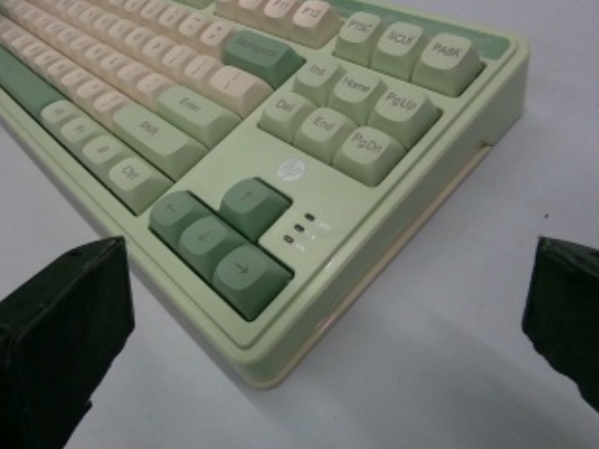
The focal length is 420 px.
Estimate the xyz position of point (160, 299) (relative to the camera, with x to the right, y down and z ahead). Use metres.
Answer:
(-0.052, 0.028, 0.154)

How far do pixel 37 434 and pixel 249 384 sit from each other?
0.075 meters

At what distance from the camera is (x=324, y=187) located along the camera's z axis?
139mm

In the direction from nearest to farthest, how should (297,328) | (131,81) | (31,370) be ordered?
(31,370)
(297,328)
(131,81)

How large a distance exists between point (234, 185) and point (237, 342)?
5.2 centimetres

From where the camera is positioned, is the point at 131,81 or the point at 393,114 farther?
the point at 131,81

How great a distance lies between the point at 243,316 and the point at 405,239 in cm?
6.2

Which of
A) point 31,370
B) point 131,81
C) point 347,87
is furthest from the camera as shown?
point 131,81

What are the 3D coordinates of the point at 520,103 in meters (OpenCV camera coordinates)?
(0.087, -0.048, 0.166)

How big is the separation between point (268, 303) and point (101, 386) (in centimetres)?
6.9

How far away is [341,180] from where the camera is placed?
13.8 centimetres

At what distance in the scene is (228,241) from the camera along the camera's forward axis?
129 mm

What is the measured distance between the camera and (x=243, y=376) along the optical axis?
123 millimetres

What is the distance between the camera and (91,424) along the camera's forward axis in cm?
13.3

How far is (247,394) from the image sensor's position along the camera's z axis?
13.0 centimetres

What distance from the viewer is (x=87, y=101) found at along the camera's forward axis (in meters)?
0.192

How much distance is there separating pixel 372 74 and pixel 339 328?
3.58 inches

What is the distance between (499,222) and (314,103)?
79 millimetres

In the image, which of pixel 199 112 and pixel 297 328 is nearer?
pixel 297 328

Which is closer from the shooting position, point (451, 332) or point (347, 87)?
point (451, 332)

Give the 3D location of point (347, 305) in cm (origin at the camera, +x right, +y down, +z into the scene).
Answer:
(1.6, 2.6, 13.7)

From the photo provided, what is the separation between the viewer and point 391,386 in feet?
0.405

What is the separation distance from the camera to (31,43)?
0.794 ft
